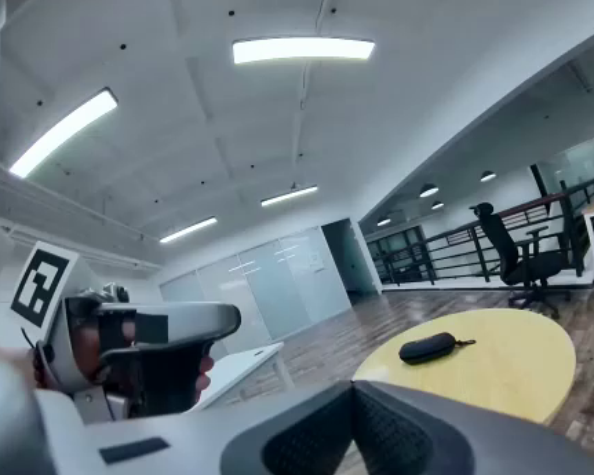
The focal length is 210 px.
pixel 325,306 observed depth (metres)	4.74
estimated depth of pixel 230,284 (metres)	4.87
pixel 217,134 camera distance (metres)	3.32
